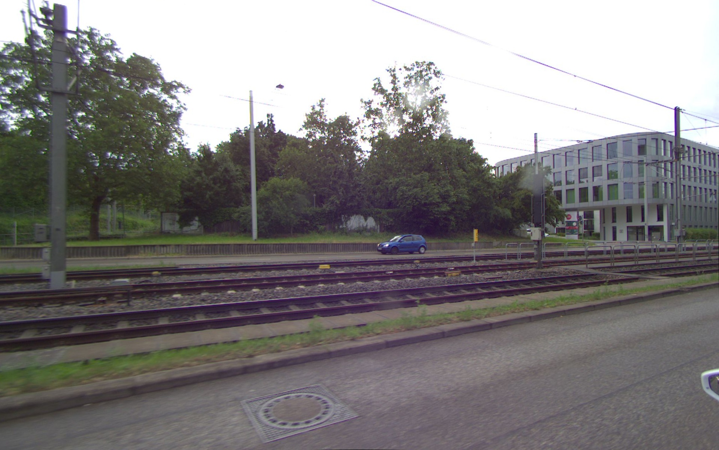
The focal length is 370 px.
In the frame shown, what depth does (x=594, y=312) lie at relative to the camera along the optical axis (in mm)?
6787

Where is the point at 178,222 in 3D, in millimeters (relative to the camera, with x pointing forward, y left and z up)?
(33215, 16523, 442)

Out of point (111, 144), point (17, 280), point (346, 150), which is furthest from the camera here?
point (346, 150)

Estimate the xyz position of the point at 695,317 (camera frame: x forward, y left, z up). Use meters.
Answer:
(6.44, -5.82, -1.50)

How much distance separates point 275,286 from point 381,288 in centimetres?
283

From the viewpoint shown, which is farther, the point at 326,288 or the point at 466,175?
the point at 466,175

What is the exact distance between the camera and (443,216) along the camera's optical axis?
36.9 m

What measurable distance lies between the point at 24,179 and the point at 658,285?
107 feet

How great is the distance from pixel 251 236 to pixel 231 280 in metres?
16.4

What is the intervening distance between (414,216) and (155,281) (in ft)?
82.7

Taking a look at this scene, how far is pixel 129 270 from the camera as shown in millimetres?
13959

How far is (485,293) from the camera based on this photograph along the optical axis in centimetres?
950

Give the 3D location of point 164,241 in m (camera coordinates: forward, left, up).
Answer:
(23.61, 12.68, -0.83)

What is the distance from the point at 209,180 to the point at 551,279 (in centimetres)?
2751

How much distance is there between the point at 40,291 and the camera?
30.1 ft

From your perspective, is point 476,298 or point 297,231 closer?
point 476,298

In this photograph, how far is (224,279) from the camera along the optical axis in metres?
11.5

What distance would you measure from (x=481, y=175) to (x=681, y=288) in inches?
1120

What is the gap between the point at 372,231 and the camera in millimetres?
33045

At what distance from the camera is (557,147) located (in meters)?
73.1

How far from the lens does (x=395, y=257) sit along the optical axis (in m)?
20.0

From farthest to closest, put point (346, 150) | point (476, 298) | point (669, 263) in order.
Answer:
1. point (346, 150)
2. point (669, 263)
3. point (476, 298)

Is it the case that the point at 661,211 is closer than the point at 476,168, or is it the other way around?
the point at 476,168
